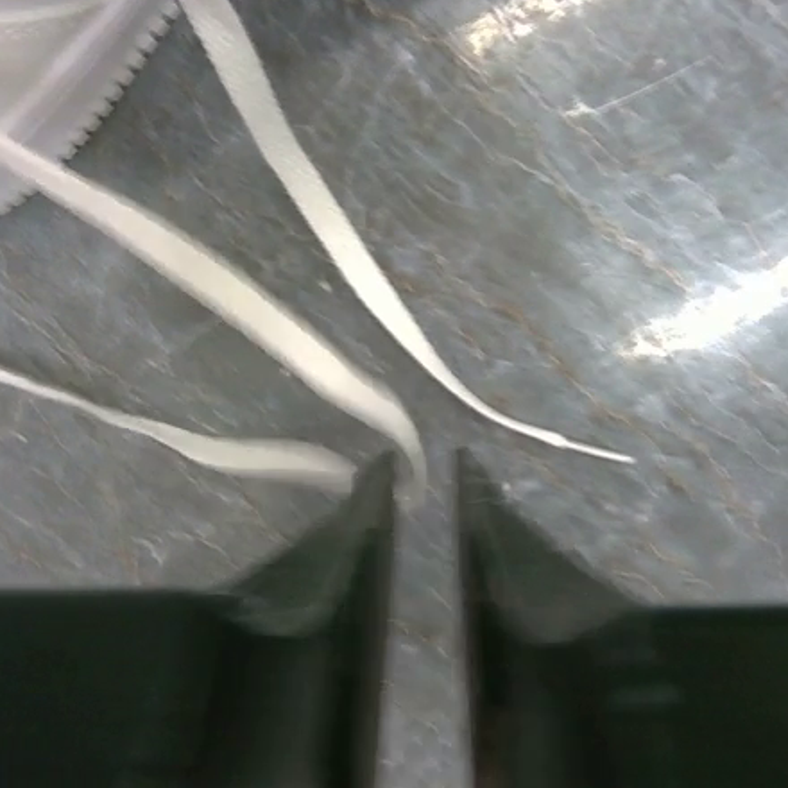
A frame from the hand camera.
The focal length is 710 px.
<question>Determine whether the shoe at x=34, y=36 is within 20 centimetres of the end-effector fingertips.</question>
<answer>yes</answer>
